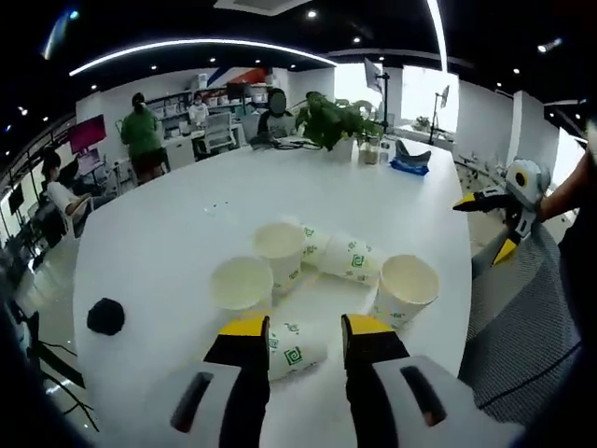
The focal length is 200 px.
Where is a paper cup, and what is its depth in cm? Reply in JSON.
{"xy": [276, 240], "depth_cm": 25.5}
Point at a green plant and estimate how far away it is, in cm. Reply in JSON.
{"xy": [328, 120], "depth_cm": 69.2}
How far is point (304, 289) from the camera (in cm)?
28.2
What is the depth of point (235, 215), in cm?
46.1
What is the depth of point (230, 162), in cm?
86.1
